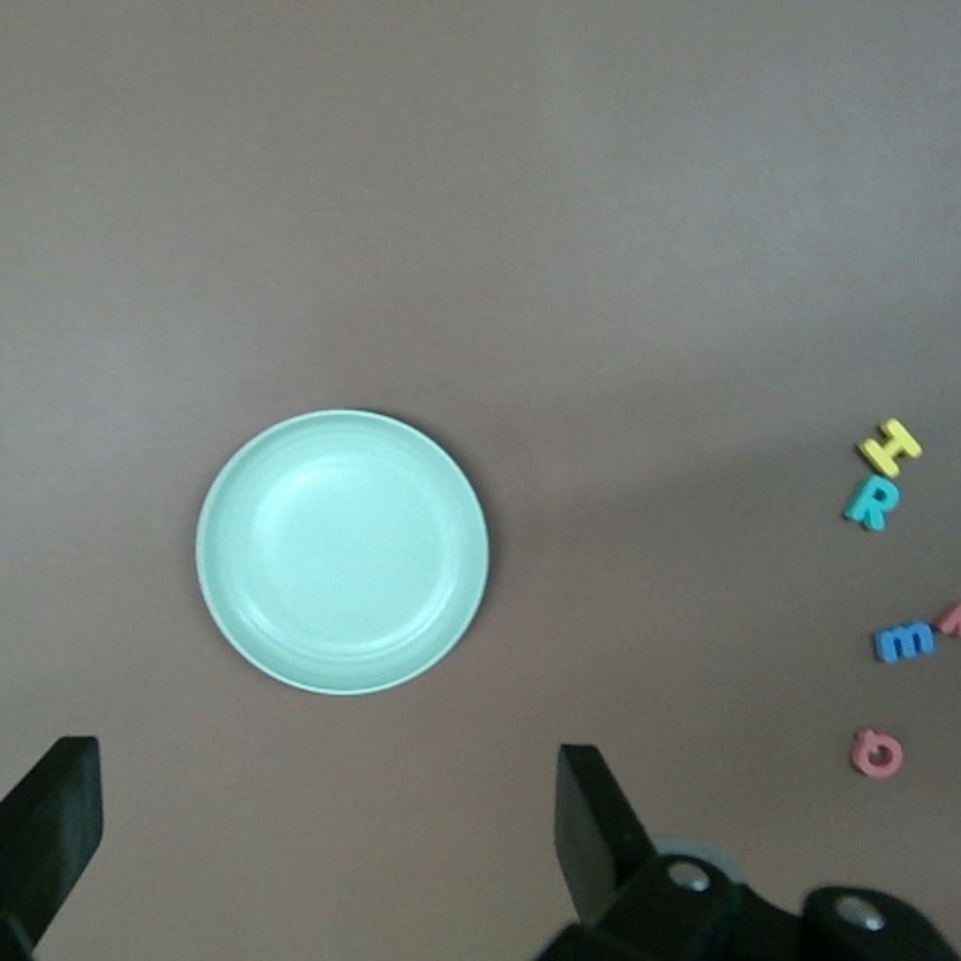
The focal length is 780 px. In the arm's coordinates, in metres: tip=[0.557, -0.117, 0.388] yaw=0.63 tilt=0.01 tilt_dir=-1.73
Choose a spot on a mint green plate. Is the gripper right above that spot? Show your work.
Mint green plate: pixel (343, 535)
Where the gripper would land: (368, 525)
Gap right in the image ≈ -0.018 m
Gap up in the image ≈ -0.008 m
Image right, in the arm's axes = (cos(yaw), sin(yaw)) = (cos(0.63), sin(0.63)) = (0.808, 0.589)
Image up, in the arm's axes = (-sin(yaw), cos(yaw)) = (-0.589, 0.808)
Move = gap right · image right + gap up · image up = -0.018 · (0.808, 0.589) + (-0.008) · (-0.589, 0.808) = (-0.010, -0.017) m
New position = tip + move = (0.557, -0.117) + (-0.010, -0.017) = (0.547, -0.134) m
Length of the move = √((-0.010)² + (-0.017)²) = 0.01972 m
Lined up (within 0.02 m)? 0.01972 < 0.02, so yes
